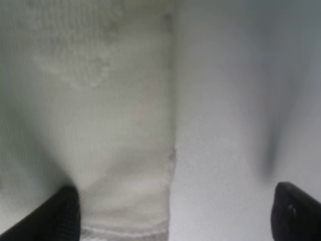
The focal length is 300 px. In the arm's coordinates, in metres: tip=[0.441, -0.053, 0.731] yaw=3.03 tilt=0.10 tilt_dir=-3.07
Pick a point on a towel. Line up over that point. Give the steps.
Towel: at (100, 126)
Where the gripper would land: (169, 186)
Offset right in the picture ≈ -0.027 m
Offset up in the picture ≈ 0.030 m
Picture right, in the arm's axes = (cos(yaw), sin(yaw)) = (cos(3.03), sin(3.03)) = (-0.994, 0.111)
Picture up, in the arm's axes = (-sin(yaw), cos(yaw)) = (-0.111, -0.994)
Move = offset right · picture right + offset up · picture up = -0.027 · (-0.994, 0.111) + 0.030 · (-0.111, -0.994) = (0.024, -0.033) m
Goal = tip + move = (0.441, -0.053) + (0.024, -0.033) = (0.465, -0.086) m
Length of the move = √(0.024² + (-0.033)²) = 0.041 m
Lined up before moving (within 0.02 m)? 0.041 ≥ 0.02, so no
